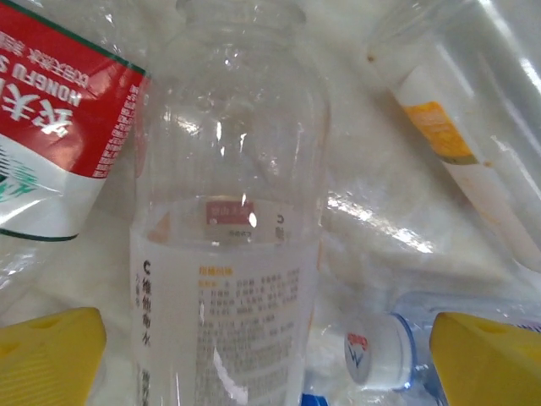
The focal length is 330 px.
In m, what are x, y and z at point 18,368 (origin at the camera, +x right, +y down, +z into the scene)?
(-0.048, 0.031, 0.063)

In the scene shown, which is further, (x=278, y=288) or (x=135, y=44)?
(x=135, y=44)

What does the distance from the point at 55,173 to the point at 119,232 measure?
0.052 metres

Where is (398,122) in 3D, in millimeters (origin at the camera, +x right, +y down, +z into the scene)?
(61, -38, 151)

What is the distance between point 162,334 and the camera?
0.097 meters

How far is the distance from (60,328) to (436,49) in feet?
0.417

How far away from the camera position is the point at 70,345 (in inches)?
3.14

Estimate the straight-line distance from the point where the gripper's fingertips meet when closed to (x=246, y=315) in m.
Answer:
0.007

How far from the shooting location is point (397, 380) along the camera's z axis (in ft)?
0.447

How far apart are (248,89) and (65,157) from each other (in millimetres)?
75

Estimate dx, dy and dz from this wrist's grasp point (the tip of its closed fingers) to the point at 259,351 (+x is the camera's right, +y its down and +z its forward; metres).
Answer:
(-0.003, 0.009, 0.005)

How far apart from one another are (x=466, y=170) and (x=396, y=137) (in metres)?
0.037

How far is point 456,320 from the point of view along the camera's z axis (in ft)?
0.277

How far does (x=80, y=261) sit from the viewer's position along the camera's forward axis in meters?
0.153

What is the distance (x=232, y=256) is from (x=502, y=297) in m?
0.175

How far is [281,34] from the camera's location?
0.444 feet

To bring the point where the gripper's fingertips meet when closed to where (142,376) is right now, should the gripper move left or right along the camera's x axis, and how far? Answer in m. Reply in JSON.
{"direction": "left", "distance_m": 0.040}

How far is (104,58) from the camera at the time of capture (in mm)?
100

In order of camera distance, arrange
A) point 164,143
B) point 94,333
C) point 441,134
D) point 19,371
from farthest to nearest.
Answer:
point 164,143 → point 441,134 → point 94,333 → point 19,371

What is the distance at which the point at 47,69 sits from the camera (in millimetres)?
97

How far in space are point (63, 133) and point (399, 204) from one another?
143 mm

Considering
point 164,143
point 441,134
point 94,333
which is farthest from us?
point 164,143

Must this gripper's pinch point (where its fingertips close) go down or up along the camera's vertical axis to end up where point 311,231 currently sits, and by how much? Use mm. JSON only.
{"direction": "up", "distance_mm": 22}

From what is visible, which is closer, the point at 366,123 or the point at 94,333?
the point at 94,333

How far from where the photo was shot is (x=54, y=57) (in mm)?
97

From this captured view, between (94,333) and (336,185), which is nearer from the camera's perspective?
(94,333)

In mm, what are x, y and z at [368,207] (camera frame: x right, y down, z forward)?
(50, 1, 161)
